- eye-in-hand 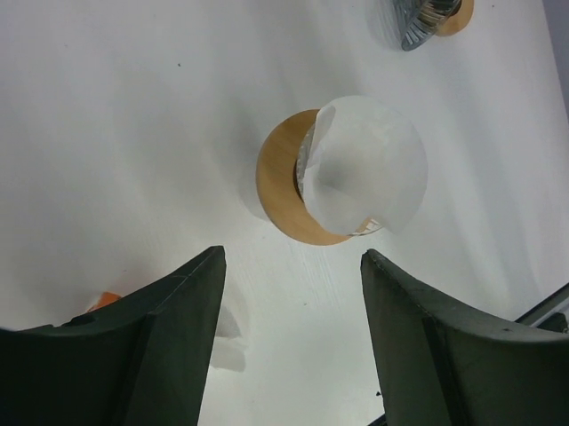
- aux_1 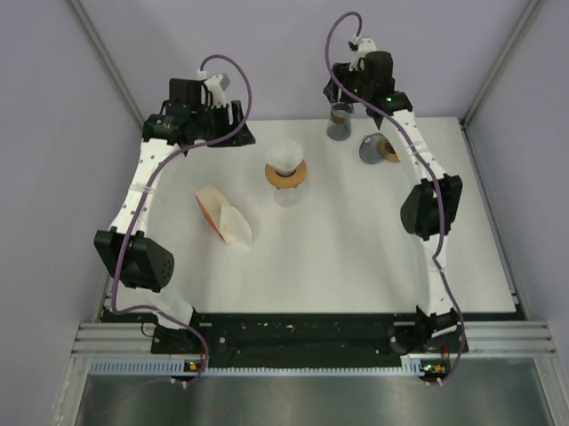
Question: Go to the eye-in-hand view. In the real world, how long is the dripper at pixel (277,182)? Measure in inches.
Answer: 5.2in

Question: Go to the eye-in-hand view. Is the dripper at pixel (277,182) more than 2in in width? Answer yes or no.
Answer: yes

